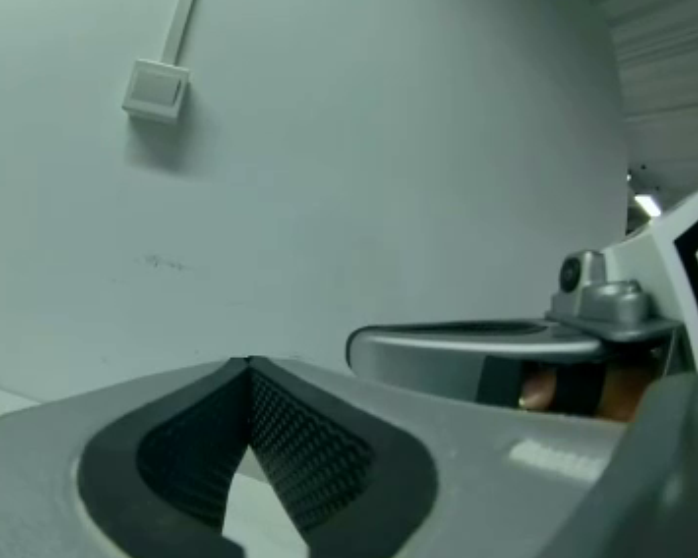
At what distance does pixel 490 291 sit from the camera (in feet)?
2.655

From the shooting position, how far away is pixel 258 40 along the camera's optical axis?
0.402 meters

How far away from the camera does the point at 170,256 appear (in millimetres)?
419

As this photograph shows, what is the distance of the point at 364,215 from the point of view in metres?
0.575

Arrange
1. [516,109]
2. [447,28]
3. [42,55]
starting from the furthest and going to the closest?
[516,109], [447,28], [42,55]

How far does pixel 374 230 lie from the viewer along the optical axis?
1.947 feet

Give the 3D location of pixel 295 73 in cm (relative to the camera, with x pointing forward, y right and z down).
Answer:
(45.0, -7.7, -36.8)

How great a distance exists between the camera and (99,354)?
0.394 metres

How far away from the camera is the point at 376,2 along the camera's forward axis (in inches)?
19.65

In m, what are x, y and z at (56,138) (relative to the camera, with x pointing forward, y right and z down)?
(0.280, -0.452, -0.209)

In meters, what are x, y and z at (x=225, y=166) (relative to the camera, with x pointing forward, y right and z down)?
(0.429, -0.197, -0.184)

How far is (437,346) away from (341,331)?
486mm

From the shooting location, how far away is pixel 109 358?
404 millimetres

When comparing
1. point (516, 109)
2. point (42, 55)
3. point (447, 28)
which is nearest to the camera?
point (42, 55)

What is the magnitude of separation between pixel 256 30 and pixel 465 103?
0.518m

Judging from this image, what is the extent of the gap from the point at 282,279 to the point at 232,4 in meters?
0.524

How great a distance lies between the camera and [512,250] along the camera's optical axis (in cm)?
82.9

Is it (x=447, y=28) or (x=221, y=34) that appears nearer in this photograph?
(x=221, y=34)

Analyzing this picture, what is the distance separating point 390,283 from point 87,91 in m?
0.674

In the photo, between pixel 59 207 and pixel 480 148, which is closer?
pixel 59 207

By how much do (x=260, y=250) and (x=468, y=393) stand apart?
1.403ft

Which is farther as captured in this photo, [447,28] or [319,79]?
[447,28]

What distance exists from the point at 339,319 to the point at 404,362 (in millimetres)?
464
